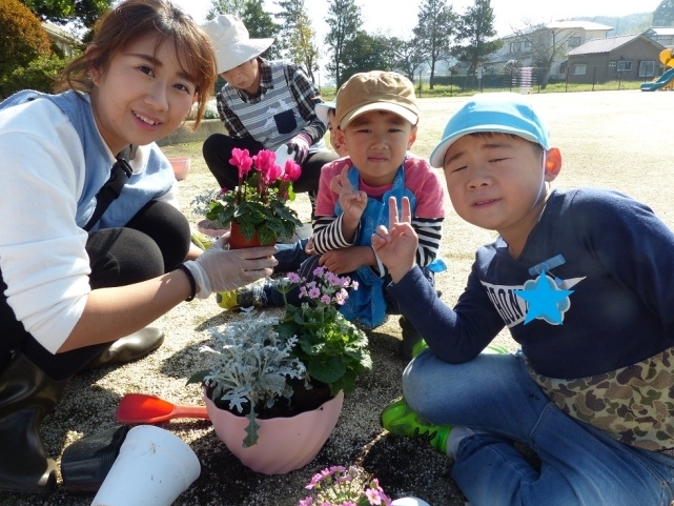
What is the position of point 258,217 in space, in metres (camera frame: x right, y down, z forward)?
(-0.25, -0.11, 1.73)

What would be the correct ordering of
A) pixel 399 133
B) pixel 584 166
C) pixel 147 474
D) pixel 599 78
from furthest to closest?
pixel 599 78 > pixel 584 166 > pixel 399 133 > pixel 147 474

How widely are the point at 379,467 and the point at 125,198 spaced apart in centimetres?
147

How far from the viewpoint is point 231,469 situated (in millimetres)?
1673

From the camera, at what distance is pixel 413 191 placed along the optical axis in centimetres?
235

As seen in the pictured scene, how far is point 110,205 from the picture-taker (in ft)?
7.25

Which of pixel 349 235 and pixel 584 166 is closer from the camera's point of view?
pixel 349 235

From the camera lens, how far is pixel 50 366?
174 centimetres

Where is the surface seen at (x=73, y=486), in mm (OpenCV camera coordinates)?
(-769, 680, 1562)

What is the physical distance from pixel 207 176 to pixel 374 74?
4.47 m

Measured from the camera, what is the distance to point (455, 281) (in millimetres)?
3247

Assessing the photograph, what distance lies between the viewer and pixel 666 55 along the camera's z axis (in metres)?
29.8

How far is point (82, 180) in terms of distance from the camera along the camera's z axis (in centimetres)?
167

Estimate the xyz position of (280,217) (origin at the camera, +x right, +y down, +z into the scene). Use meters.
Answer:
(-0.19, -0.12, 1.77)

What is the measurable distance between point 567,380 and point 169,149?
8.46 metres

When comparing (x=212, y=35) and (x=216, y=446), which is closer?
(x=216, y=446)

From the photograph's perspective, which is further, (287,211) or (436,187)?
(436,187)

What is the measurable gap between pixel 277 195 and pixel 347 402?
32.9 inches

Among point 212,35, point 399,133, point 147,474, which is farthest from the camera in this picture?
point 212,35

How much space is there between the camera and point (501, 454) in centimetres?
158

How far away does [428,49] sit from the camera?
1925 inches

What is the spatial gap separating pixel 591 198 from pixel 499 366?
65cm

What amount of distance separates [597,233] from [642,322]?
279 millimetres
